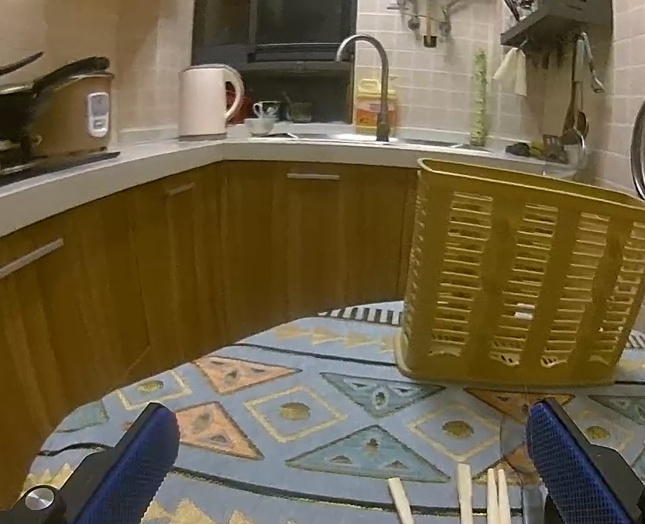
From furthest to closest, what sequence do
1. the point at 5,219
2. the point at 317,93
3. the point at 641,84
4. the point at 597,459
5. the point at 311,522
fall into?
the point at 317,93 → the point at 641,84 → the point at 5,219 → the point at 311,522 → the point at 597,459

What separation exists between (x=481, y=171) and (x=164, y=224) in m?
0.774

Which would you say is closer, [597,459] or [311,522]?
[597,459]

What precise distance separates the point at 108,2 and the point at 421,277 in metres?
1.682

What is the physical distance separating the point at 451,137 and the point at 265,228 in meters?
0.851

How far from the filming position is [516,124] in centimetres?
142.5

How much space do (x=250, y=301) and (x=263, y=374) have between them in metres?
1.045

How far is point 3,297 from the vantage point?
1.500 feet

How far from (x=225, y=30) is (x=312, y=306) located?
1.267 metres

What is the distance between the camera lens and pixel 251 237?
125.9cm

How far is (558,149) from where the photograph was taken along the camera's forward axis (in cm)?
108.6

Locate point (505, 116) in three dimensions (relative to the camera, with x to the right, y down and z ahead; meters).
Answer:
(0.662, -0.547, 1.433)

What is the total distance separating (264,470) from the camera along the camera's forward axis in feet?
0.704

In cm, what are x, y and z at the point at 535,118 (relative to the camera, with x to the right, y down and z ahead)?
(76.4, -53.5, 138.8)

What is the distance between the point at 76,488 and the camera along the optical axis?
6.8 cm

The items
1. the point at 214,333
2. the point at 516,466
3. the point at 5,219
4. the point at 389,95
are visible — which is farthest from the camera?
the point at 389,95

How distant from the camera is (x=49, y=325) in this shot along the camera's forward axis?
21.94 inches

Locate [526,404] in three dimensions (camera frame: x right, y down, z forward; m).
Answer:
(0.144, 0.100, 0.272)

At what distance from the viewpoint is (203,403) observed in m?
0.264

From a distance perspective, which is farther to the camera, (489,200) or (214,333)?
(214,333)

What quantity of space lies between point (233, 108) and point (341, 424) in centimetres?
126.1

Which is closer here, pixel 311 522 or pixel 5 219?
pixel 311 522

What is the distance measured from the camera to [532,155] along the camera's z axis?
49.69 inches
